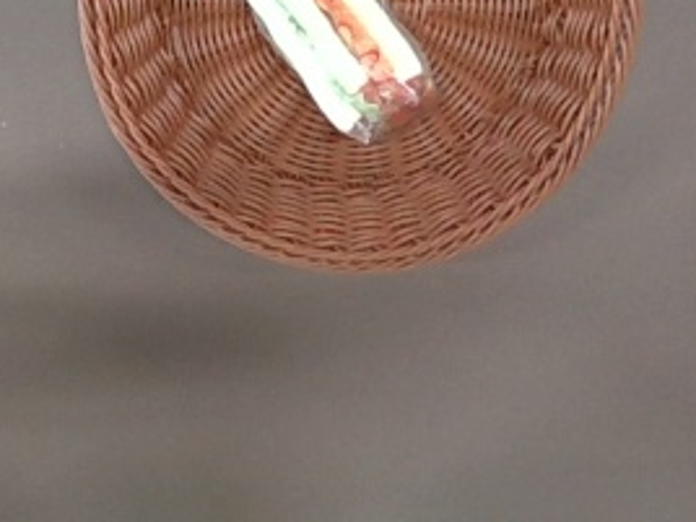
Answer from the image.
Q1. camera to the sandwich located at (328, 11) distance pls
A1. ~478 millimeters

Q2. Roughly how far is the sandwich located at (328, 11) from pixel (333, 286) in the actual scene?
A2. ~203 millimeters

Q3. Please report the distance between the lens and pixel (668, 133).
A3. ~605 millimeters

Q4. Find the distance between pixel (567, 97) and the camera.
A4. ~558 millimeters

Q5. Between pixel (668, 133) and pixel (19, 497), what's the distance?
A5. ~479 millimeters

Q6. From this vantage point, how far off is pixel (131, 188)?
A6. ~605 millimeters

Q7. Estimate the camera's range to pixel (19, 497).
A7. ~674 millimeters

